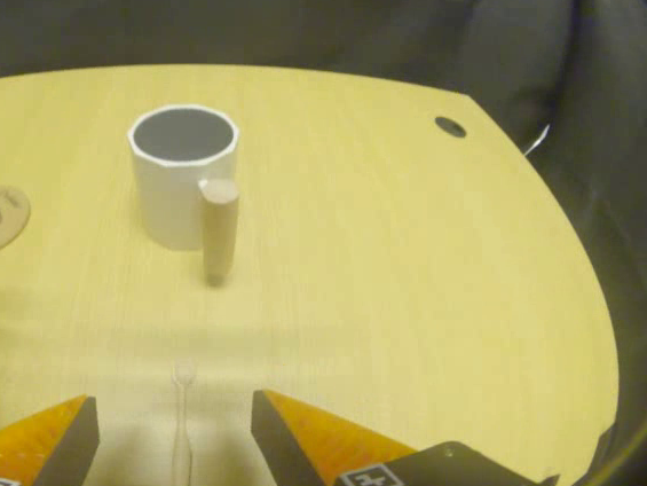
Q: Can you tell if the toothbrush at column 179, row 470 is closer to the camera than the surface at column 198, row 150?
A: Yes.
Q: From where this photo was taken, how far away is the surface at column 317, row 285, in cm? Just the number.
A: 29.4
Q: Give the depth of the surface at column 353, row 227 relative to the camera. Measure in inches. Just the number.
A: 13.6
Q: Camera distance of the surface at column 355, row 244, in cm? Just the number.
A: 33.3
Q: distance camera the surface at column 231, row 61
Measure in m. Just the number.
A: 0.550
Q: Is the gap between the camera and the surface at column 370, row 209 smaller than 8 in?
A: No.
